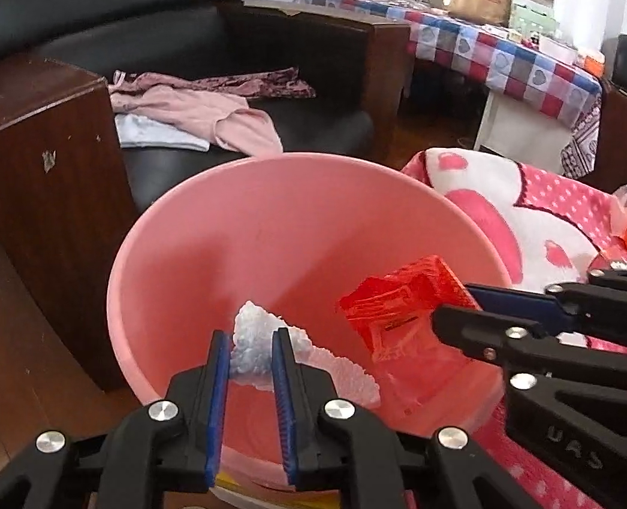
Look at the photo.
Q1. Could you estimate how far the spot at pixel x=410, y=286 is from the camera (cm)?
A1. 17.5

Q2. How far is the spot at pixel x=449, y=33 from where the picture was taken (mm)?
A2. 1123

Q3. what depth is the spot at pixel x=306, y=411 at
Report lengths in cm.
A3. 7.9

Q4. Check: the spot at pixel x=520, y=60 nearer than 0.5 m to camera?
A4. No

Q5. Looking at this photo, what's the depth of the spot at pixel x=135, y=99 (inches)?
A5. 24.3

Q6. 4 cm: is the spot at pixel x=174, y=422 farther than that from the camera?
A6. Yes

